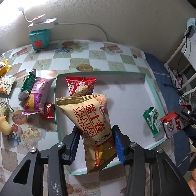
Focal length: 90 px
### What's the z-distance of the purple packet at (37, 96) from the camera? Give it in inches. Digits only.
6.8

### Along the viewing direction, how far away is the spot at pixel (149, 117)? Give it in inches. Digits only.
8.8

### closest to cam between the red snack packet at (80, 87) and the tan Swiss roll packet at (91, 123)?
tan Swiss roll packet

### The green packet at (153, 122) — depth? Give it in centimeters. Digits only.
21.3

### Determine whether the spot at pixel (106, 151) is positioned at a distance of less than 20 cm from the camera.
Yes.

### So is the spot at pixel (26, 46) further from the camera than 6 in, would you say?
Yes.

